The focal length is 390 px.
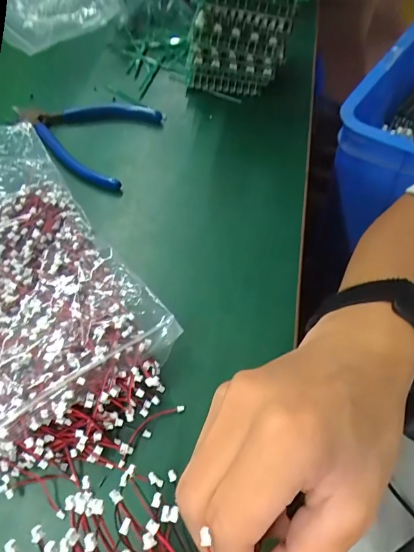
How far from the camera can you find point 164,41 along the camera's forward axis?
0.483 m

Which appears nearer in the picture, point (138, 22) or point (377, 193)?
point (138, 22)

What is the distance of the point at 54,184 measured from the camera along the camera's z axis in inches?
13.25

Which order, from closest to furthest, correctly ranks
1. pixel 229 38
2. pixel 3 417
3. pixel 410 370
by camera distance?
1. pixel 410 370
2. pixel 3 417
3. pixel 229 38

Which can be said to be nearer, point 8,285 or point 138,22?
point 8,285

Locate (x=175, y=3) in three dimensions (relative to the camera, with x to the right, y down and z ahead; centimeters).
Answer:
(-3.7, -32.1, 46.2)

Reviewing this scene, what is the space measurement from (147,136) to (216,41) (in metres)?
0.113

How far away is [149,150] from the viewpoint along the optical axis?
1.261ft

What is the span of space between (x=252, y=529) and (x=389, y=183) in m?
0.508

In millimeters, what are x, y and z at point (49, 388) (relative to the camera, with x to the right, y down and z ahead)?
(-94, 67, 236)

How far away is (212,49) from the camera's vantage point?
39.0 centimetres

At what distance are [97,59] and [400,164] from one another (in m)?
0.391

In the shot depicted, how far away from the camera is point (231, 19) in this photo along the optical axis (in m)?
0.359

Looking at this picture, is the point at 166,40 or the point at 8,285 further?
the point at 166,40

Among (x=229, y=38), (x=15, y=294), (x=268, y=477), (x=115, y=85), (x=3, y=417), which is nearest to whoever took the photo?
(x=268, y=477)

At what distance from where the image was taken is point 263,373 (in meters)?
0.163

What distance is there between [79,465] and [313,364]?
0.172 metres

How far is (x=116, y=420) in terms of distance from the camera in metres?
0.250

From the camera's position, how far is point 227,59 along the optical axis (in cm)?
39.8

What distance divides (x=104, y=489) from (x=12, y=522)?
56 mm

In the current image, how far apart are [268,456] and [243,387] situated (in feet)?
0.093

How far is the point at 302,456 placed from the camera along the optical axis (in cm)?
13.3

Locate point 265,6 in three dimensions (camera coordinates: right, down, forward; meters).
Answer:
(0.051, -0.233, 0.338)
